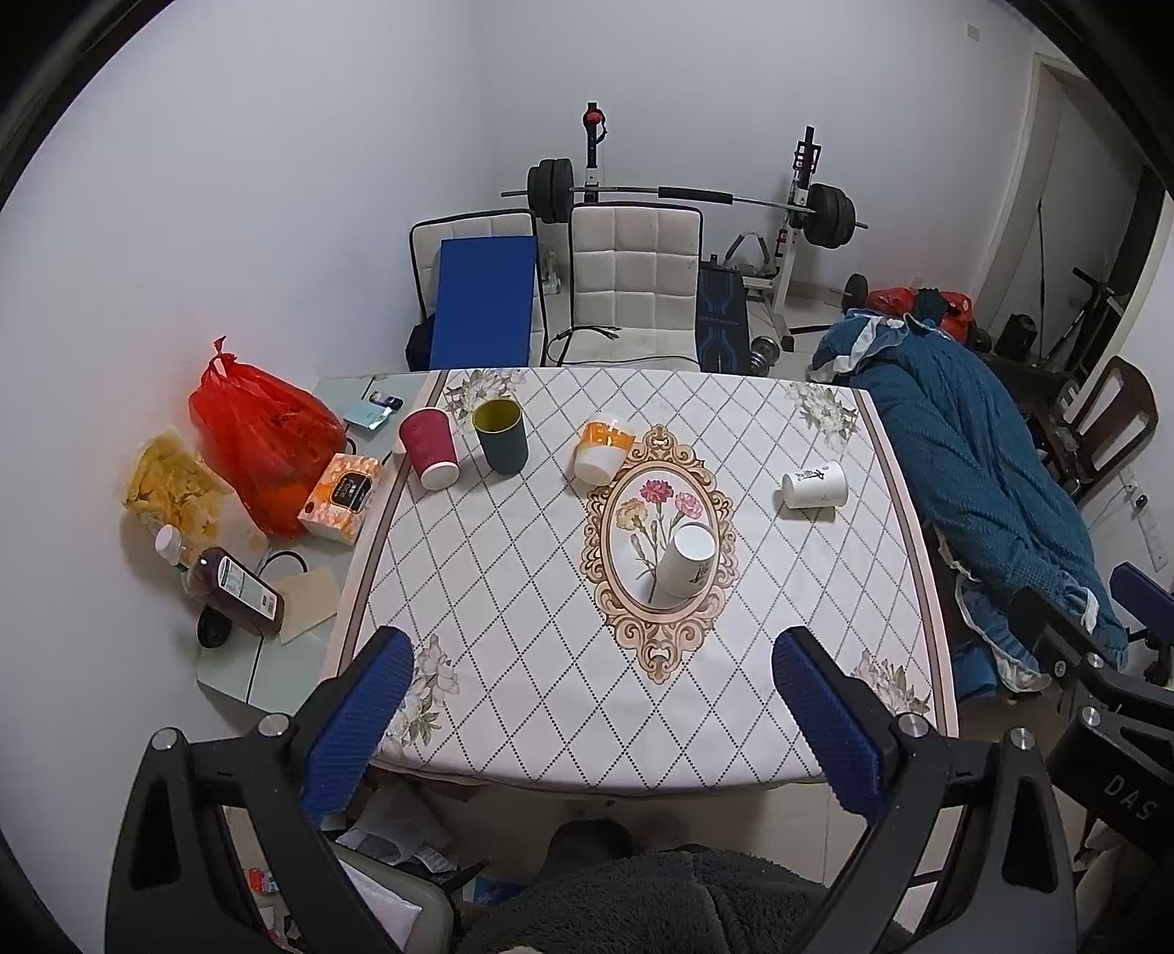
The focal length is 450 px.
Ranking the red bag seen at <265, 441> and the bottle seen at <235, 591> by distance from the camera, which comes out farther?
The red bag is further away.
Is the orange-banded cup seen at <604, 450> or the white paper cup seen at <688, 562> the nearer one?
The white paper cup is closer to the camera.
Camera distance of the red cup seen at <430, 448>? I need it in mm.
It's roughly 654 mm from the lens.
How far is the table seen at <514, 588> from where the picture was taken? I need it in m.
Maybe 0.590 m.
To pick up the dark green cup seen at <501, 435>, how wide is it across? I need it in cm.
Looks like 6.9 cm.
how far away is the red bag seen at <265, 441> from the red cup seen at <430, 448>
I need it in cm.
Straight line: 28.5 cm.
